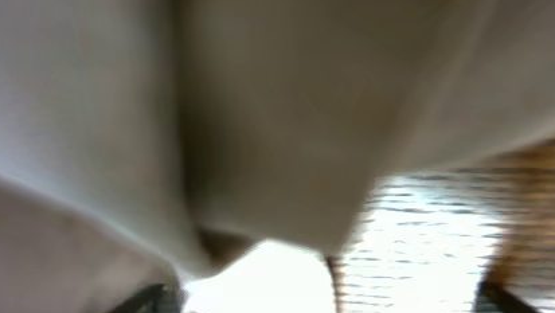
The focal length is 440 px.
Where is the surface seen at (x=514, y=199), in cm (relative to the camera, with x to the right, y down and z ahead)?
(4.5, 0.8, 7.9)

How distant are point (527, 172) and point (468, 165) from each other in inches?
0.44

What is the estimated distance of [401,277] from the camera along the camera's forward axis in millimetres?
98

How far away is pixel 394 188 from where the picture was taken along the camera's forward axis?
8.3cm

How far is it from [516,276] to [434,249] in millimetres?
18

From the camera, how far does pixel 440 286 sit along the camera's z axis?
9.6 centimetres

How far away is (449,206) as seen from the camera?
84 millimetres

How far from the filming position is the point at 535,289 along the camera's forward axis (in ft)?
0.288

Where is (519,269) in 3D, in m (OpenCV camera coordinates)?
(0.051, 0.024, 0.087)

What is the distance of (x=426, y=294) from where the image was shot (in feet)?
0.322

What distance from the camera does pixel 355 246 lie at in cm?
9.7

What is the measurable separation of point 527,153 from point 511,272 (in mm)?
30

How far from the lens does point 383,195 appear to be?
8.5 cm

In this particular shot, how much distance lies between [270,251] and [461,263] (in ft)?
0.138

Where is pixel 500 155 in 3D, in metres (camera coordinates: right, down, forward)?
(0.039, 0.000, 0.073)

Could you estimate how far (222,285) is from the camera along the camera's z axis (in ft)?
0.374
